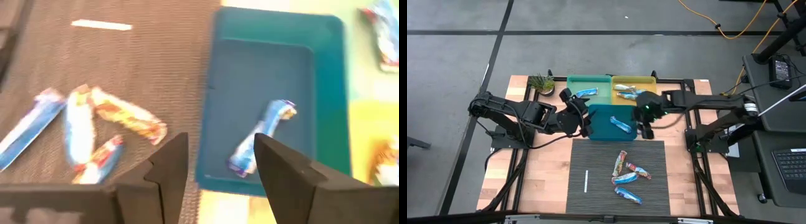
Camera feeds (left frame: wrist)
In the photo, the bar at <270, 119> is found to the right of the gripper.
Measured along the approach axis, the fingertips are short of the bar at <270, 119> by 167 mm.
